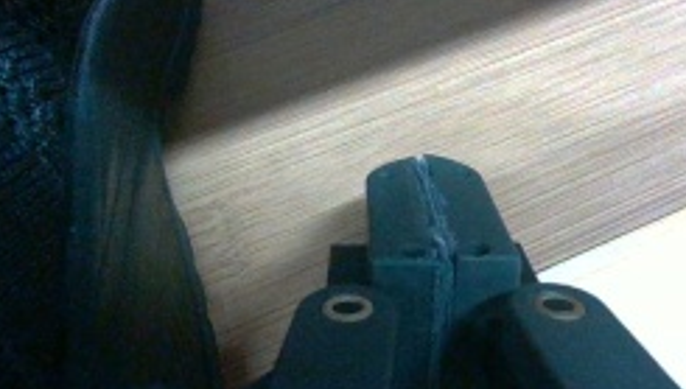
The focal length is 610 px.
1. quick q: pixel 203,93 under 59 millimetres from the cam? Reply YES or NO.
NO.
2. quick q: pixel 645,384 under 30 millimetres from the cam? Reply YES or NO.
NO.
3. quick q: pixel 463,37 under 300 millimetres from the cam? Reply YES or NO.
YES.
4. quick q: pixel 99,43 under 180 millimetres from the cam? Reply YES or NO.
YES.
5. quick q: pixel 152,18 under 50 millimetres from the cam? Reply YES or NO.
NO.
